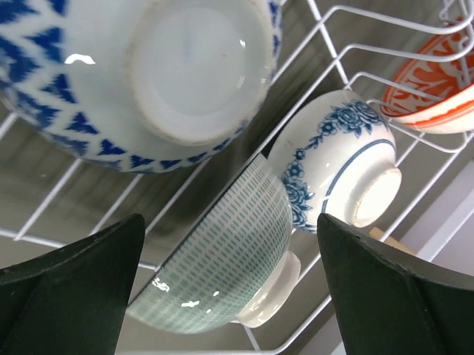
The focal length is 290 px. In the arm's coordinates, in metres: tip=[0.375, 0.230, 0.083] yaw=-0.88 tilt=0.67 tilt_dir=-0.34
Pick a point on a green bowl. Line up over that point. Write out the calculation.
Green bowl: at (222, 259)
Spot straight below the gripper: (229, 219)
Offset right in the image: about -0.013 m
Offset up in the image: about -0.008 m
Image right, in the arm's axes = (cos(yaw), sin(yaw)) = (cos(-0.88), sin(-0.88)) = (0.637, -0.771)
Image up, in the arm's axes = (-sin(yaw), cos(yaw)) = (0.771, 0.637)
Move = offset right * image right + offset up * image up = -0.013 * (0.637, -0.771) + (-0.008) * (0.771, 0.637) = (-0.014, 0.005) m
Target = tip + move = (0.375, 0.230) + (-0.014, 0.005) = (0.361, 0.235) m
Length of the move = sqrt((-0.014)^2 + 0.005^2) = 0.015 m
Lined up before the move (within 0.02 m)? 0.015 < 0.02, so yes
